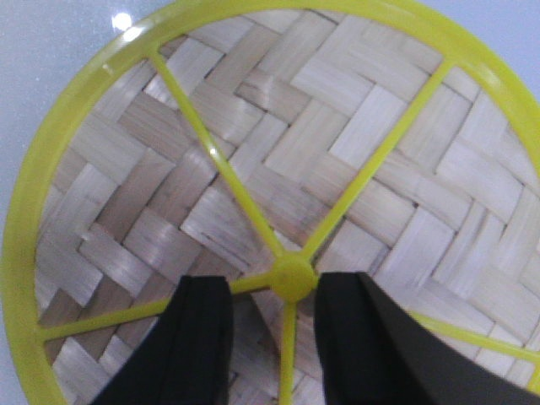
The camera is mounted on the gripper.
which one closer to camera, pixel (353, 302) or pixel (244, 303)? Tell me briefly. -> It's pixel (353, 302).
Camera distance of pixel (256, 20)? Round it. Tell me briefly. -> 6 in from the camera.
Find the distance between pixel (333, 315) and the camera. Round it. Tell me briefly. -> Close to 4 in.
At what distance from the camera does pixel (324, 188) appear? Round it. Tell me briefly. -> I'd say 5 in.
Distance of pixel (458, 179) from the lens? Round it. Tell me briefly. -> Roughly 6 in.
